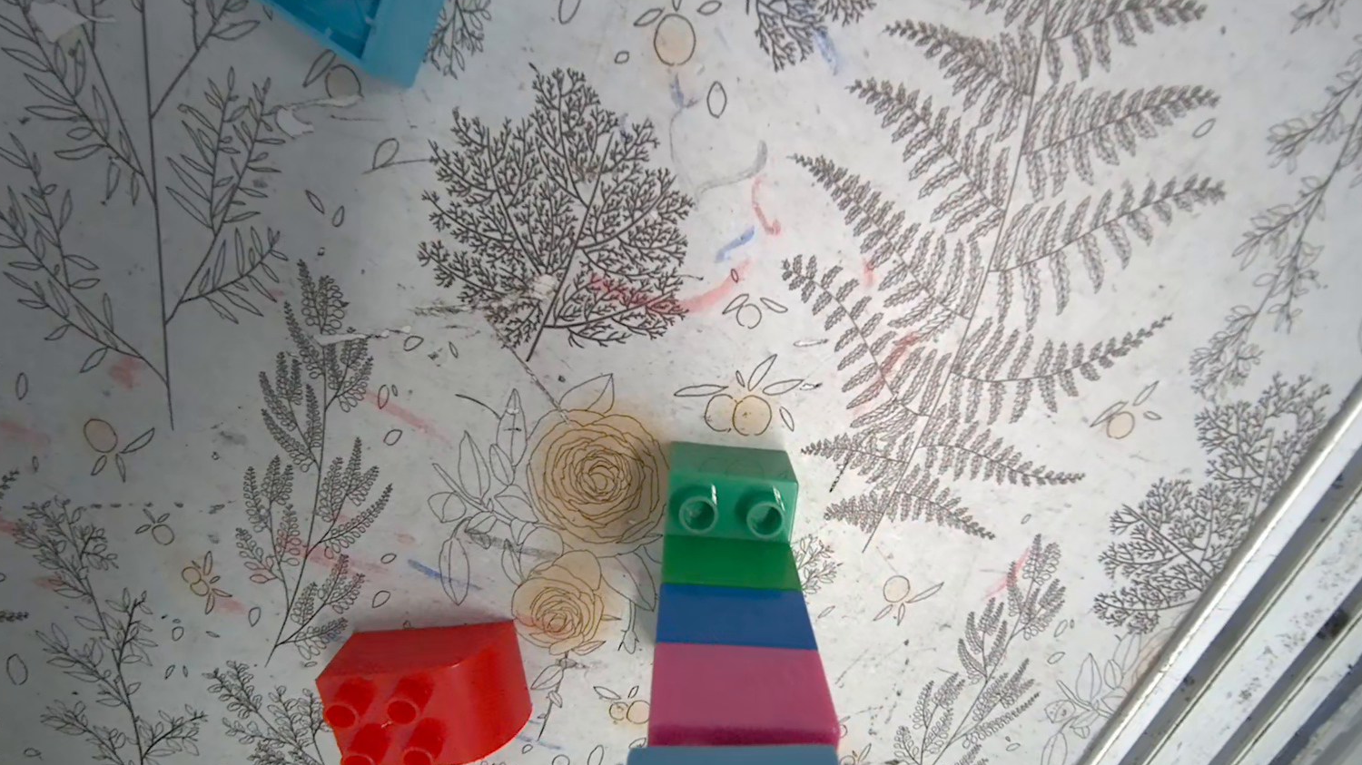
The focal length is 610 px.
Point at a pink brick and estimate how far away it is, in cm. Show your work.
Position in the image: (729, 692)
Edges: (651, 694), (829, 694)
Span in pixels = 829 - 651 = 178 px
Actual span ≈ 3.1 cm
Depth = focal length * actual span / span in pixels = 610 * 3.1 / 178 = 10.6 cm
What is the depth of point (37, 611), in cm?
17.4
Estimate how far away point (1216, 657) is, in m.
0.19
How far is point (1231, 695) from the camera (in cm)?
19.9
